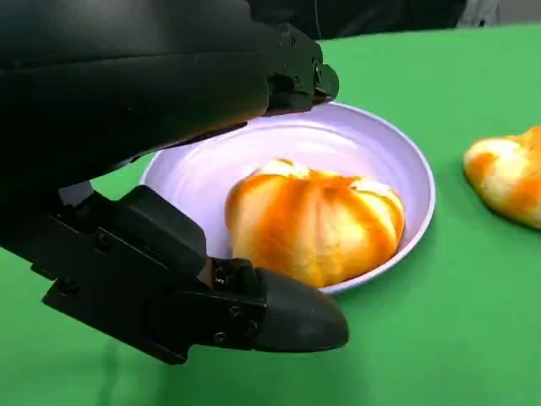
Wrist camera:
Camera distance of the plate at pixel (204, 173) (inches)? 10.6
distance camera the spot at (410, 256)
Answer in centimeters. 20.7
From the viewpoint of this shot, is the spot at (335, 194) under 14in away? yes
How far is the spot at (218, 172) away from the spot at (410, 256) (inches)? 6.1
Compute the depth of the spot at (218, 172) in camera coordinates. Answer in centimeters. 27.0
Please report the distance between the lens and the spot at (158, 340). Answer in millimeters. 88
